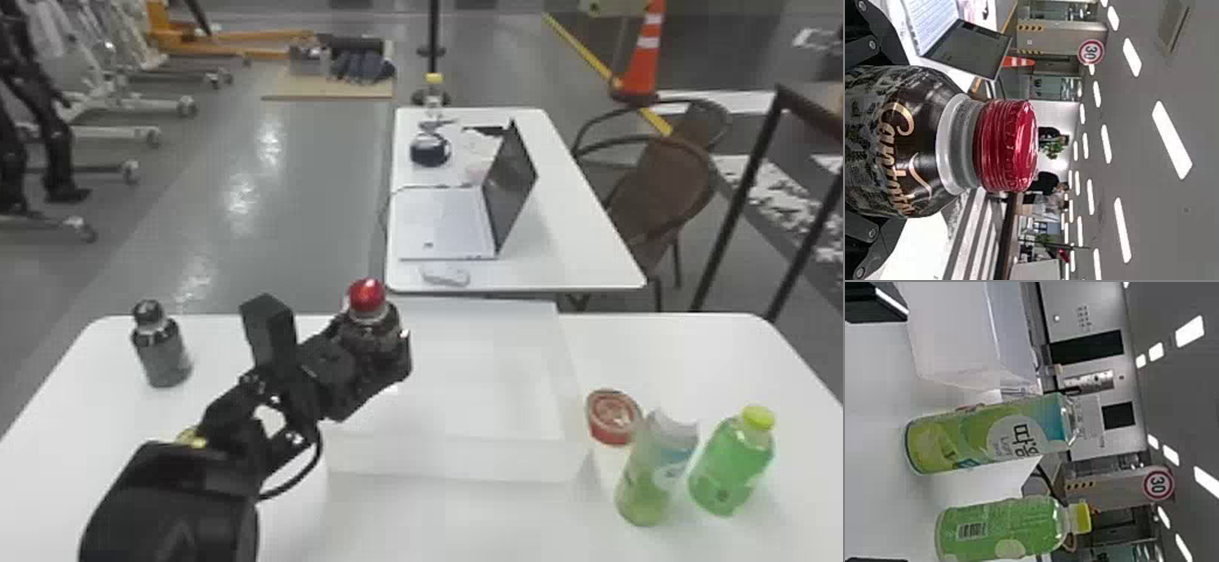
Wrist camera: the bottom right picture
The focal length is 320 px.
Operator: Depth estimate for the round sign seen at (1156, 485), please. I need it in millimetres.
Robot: I'd estimate 4801 millimetres.
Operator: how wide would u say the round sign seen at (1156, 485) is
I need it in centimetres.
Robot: I'd say 44.9 centimetres.
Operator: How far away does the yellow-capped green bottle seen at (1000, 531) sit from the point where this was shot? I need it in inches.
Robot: Depth: 13.7 inches.
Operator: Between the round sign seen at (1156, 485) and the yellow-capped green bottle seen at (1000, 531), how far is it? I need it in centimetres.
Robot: About 471.8 centimetres, straight-line.
